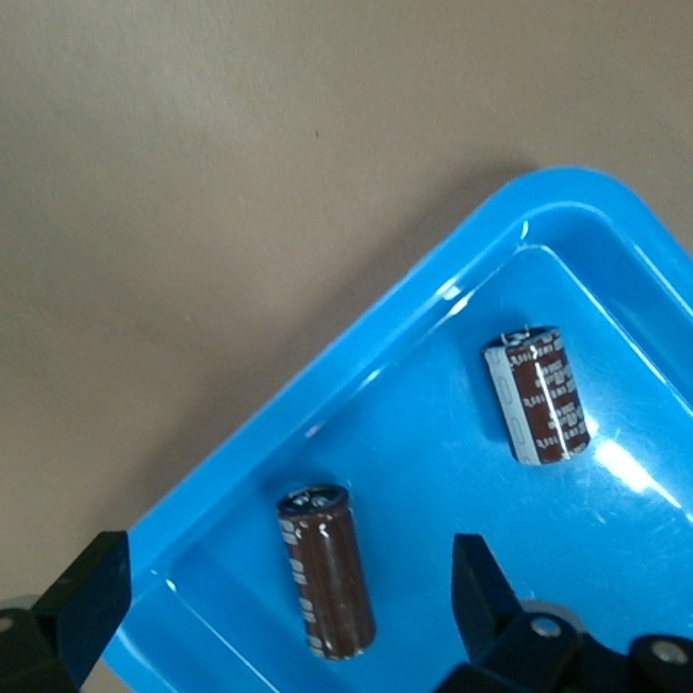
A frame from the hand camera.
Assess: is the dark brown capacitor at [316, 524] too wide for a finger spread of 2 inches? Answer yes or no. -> No
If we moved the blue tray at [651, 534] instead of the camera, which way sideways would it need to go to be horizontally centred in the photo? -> left
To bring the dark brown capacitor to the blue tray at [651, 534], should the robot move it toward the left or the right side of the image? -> right
